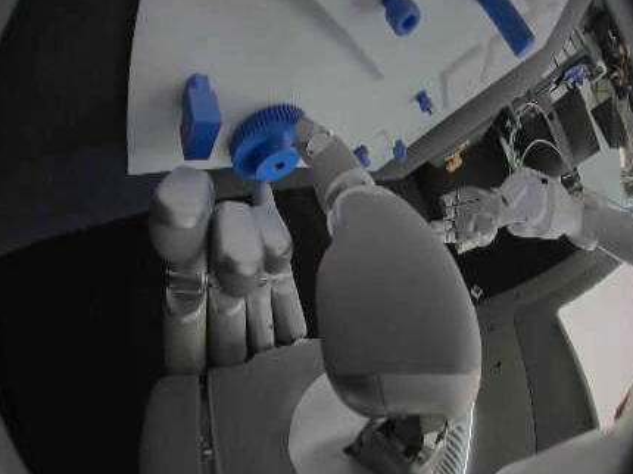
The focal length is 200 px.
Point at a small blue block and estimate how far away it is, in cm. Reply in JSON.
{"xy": [199, 115], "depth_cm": 6.5}
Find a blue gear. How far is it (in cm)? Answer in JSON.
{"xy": [265, 144], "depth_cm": 12.0}
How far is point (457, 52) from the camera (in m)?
0.122
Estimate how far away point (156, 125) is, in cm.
8.0
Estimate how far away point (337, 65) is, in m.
0.105
